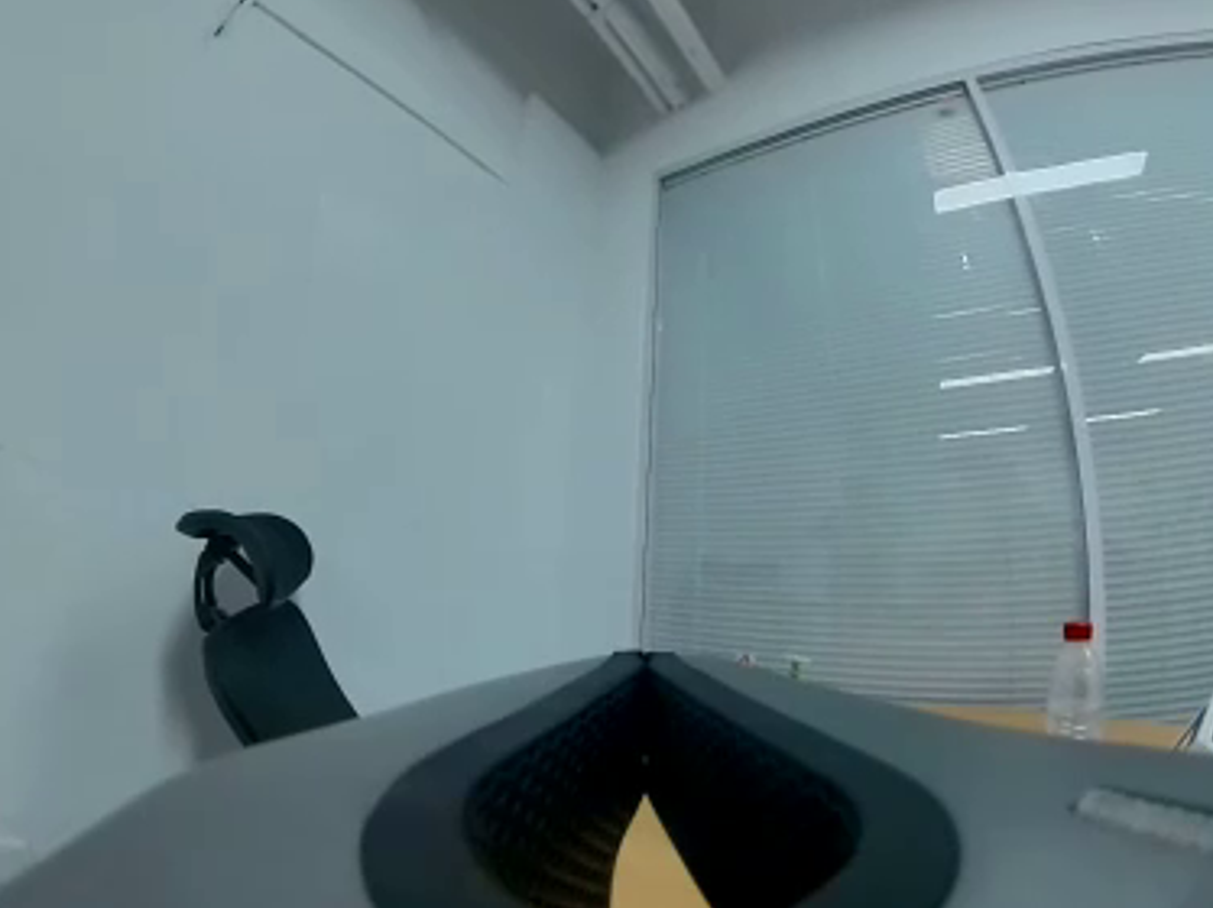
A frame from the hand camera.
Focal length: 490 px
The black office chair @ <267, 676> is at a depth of 55cm.
